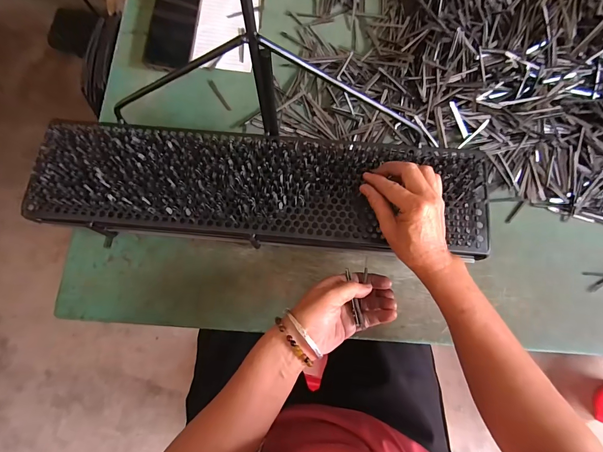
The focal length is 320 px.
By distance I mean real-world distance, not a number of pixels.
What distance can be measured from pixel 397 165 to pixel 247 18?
0.212 metres

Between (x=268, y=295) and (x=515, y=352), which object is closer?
(x=515, y=352)

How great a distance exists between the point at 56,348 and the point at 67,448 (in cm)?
29.9

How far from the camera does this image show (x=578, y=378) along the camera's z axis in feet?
3.345

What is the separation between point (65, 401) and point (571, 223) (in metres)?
1.366

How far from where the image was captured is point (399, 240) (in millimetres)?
357

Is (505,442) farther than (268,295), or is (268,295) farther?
(268,295)

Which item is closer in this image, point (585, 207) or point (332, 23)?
point (585, 207)

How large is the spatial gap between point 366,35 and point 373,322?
1.604 ft

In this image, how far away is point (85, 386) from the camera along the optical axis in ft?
3.338

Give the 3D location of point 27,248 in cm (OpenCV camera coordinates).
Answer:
(-96.4, 7.8, 112.6)

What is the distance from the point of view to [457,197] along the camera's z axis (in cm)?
42.1

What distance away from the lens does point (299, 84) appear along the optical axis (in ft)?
1.774

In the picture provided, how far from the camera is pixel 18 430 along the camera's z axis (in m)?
1.001

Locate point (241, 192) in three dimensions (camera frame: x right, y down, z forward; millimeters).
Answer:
(-78, -43, 413)

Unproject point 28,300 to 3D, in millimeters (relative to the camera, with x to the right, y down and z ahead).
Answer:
(-925, 252, 1085)

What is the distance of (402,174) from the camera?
1.191ft

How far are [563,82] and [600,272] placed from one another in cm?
28.9

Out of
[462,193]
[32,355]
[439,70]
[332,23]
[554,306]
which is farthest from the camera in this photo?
[32,355]

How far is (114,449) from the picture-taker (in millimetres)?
979

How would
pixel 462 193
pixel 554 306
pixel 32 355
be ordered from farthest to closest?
pixel 32 355 > pixel 554 306 > pixel 462 193

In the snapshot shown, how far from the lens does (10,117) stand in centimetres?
130.5

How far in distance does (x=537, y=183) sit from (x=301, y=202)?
0.371m
